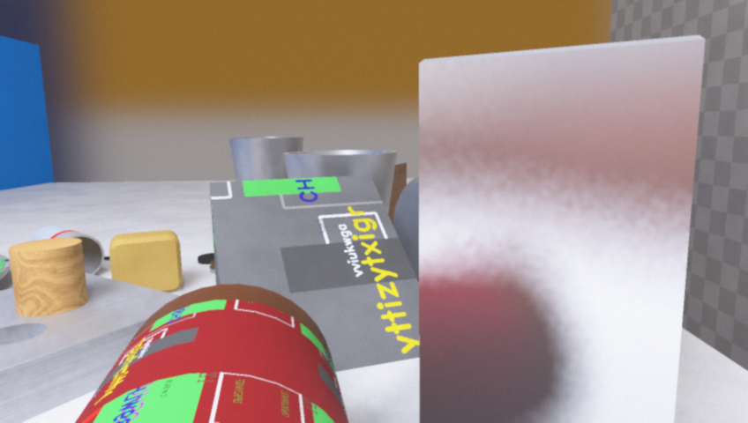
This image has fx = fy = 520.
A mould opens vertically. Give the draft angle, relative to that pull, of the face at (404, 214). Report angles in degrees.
0

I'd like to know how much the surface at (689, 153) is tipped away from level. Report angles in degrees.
90

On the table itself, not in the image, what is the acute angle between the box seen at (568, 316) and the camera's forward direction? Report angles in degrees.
30

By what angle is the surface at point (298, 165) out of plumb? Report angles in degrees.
9

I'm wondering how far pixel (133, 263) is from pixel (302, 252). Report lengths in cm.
12.5

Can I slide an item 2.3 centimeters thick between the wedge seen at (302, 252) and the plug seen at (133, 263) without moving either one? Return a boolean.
True

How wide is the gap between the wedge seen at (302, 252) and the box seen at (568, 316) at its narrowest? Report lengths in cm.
3.9

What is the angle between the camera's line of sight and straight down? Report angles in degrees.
81

